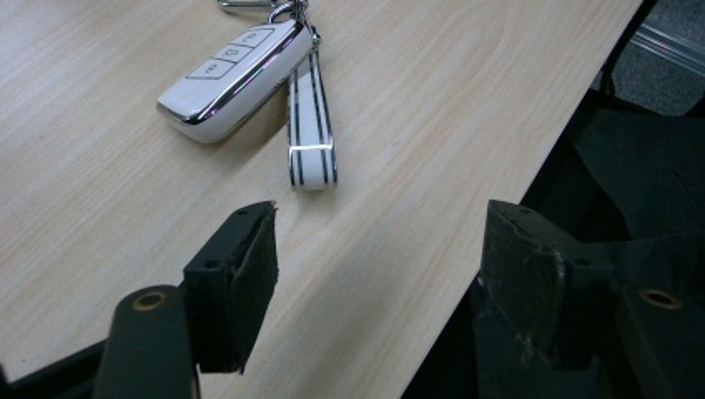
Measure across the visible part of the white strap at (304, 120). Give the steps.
True size ≈ 1.6 cm
Edges: (288, 123), (328, 118)
Size in pixels = sqrt((328 - 288)^2 + (123 - 118)^2) = 40 px
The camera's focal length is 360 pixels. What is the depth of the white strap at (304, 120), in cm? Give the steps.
Depth = focal length * true size / size in pixels = 360 * 1.6 / 40 = 14.4 cm
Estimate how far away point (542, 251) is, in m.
0.071
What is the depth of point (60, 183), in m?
0.150
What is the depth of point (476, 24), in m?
0.191
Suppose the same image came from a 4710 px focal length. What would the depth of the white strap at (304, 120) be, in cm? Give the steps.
Depth = focal length * true size / size in pixels = 4710 * 1.6 / 40 = 188.4 cm
